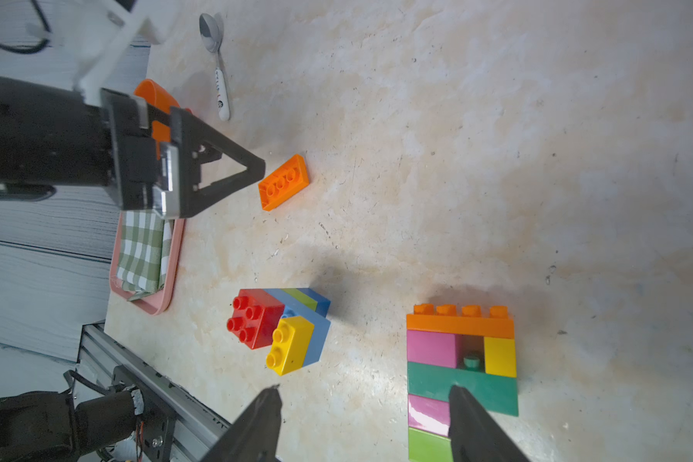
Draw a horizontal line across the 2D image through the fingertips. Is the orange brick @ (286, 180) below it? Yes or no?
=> no
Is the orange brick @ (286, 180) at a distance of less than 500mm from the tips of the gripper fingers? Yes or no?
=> yes
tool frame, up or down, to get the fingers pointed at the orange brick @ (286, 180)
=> up
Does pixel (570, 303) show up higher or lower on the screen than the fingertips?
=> higher
